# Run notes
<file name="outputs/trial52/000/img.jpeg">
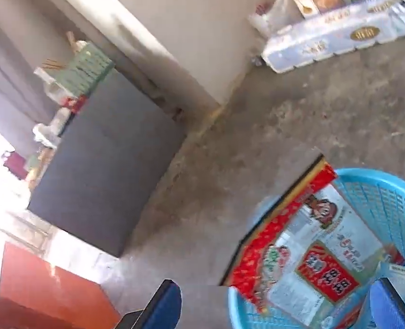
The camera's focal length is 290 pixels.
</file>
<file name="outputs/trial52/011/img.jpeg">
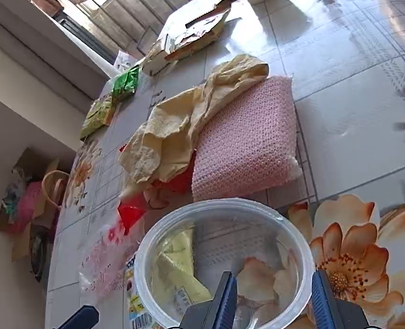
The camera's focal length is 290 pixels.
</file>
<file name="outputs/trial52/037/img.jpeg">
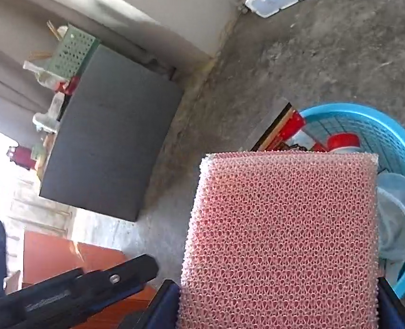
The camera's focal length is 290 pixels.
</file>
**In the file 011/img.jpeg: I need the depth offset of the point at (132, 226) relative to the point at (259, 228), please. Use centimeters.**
About 8.9 cm further away.

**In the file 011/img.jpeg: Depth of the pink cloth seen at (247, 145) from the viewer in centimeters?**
It's 20.3 cm away.

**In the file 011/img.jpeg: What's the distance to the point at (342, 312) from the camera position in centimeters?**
About 7.7 cm from the camera.

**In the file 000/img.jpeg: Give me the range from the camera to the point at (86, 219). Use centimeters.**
I'd say 94.9 cm.

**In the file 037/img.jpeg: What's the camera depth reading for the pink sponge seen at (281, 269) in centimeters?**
I'd say 9.5 cm.

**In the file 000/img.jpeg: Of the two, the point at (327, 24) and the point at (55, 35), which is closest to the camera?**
The point at (327, 24) is in front.

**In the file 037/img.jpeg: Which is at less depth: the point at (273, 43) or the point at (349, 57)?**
The point at (349, 57) is closer to the camera.

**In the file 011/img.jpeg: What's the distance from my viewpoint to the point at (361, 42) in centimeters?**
That's 22.8 cm.

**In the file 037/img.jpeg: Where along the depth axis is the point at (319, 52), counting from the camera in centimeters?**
About 67.9 cm from the camera.

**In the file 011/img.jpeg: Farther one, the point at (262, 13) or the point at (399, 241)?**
Farther: the point at (262, 13)

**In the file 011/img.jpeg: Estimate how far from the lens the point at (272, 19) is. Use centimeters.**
It's 35.4 cm away.

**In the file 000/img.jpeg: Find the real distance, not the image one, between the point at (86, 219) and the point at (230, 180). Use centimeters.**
It comes to 53.0 cm.

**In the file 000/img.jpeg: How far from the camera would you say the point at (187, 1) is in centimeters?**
About 98.2 cm.

